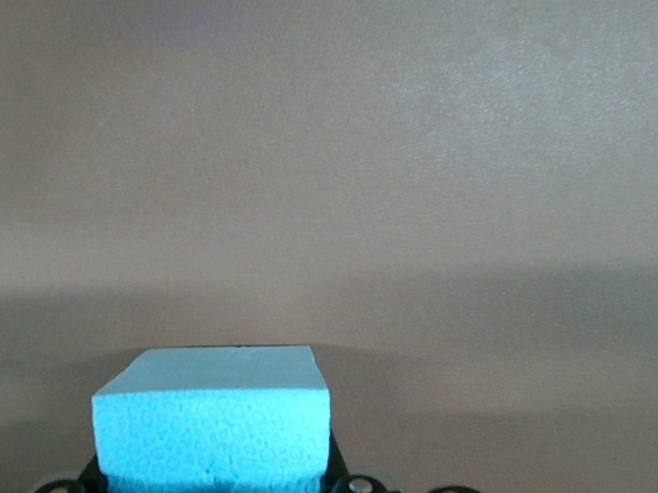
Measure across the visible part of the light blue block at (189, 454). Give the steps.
True span ≈ 5.7 cm
Edges: (98, 454), (328, 454)
Apparent span = 328 - 98 = 230 px
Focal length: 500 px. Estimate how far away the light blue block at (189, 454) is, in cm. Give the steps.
Depth = focal length * true span / apparent span = 500 * 5.7 / 230 = 12.4 cm
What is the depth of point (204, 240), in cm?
19.1
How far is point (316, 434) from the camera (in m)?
0.121
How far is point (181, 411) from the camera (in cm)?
12.1
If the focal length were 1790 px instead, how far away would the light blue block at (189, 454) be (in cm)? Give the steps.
Depth = focal length * true span / apparent span = 1790 * 5.7 / 230 = 44.4 cm
